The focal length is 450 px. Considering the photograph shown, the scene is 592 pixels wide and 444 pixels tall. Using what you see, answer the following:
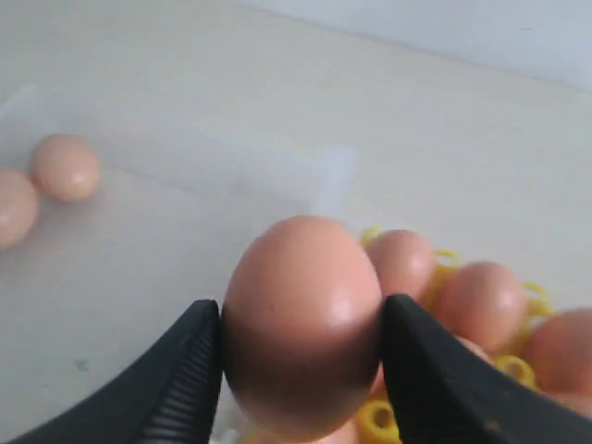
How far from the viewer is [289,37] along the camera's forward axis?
0.46 metres

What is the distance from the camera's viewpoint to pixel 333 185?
26.2cm

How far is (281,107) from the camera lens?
40.0 centimetres

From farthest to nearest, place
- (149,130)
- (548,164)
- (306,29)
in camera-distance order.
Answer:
1. (306,29)
2. (548,164)
3. (149,130)

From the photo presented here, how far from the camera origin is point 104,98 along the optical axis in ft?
1.32

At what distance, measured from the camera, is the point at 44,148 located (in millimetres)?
307

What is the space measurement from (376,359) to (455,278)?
13.1 cm

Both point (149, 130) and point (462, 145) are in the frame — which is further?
point (462, 145)

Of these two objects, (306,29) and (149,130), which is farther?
(306,29)

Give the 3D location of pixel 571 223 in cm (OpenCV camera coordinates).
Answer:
(19.7, 1.3, 32.7)

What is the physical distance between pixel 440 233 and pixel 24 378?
0.894ft

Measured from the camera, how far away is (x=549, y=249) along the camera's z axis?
31.4 centimetres

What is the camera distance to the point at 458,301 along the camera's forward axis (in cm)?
22.4

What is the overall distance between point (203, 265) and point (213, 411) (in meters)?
0.20

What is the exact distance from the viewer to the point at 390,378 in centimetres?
11.1

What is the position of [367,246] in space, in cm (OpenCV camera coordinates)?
(4.0, 2.3, 24.8)

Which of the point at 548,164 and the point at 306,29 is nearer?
the point at 548,164

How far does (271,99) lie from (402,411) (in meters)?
0.34

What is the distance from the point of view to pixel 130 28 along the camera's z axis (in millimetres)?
470

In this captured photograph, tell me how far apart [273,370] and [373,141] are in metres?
0.29

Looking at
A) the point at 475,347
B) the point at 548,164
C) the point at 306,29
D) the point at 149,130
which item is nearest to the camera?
the point at 475,347

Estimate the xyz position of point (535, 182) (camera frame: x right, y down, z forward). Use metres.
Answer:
(0.183, -0.017, 0.350)

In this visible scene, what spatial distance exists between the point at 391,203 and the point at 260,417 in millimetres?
244
